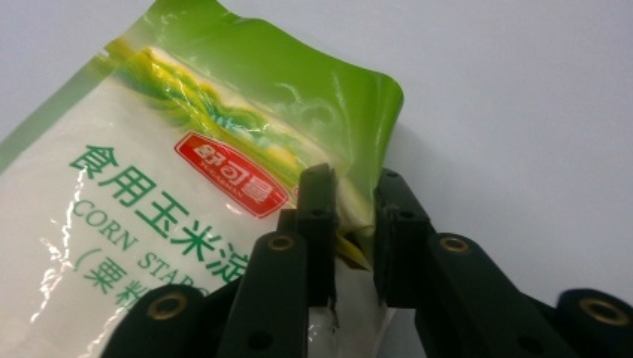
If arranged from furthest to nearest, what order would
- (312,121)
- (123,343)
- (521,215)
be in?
(521,215) → (312,121) → (123,343)

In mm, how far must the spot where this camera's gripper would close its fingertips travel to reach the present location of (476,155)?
64

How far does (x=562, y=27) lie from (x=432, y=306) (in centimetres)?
18.8

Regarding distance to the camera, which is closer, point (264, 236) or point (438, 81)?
point (264, 236)

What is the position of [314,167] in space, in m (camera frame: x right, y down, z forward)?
(0.000, -0.003, 0.091)

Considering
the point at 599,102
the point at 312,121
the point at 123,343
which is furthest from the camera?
the point at 599,102

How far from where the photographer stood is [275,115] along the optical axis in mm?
97

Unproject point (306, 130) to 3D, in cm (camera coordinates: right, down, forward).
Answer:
(-0.3, -1.4, 9.5)

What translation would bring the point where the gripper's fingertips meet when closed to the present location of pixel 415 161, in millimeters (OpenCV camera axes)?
(31, -13, 19)

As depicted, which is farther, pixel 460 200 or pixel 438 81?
pixel 438 81

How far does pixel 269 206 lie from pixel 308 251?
18 mm

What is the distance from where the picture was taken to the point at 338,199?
87 millimetres

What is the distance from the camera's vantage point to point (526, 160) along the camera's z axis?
134 mm

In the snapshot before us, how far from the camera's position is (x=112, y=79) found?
9.5 cm

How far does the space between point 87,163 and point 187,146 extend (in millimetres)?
33

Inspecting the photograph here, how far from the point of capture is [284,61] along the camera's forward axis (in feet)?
0.343

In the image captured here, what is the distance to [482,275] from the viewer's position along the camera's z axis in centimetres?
6.0

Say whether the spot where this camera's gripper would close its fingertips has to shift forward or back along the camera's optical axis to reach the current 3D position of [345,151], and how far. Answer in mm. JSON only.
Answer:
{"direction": "back", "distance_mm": 21}

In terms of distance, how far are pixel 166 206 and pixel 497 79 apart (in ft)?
0.505

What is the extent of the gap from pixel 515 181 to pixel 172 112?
0.420 feet

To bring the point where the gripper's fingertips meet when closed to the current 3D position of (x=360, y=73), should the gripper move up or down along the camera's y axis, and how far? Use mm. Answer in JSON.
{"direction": "up", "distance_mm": 39}

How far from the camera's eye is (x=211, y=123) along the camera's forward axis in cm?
9.6

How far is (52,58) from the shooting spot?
0.486ft

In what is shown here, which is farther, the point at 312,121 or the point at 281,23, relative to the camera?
the point at 281,23

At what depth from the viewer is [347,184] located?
8.8 cm

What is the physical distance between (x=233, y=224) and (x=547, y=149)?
133 mm

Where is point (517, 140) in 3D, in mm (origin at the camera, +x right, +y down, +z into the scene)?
(86, -16, 138)
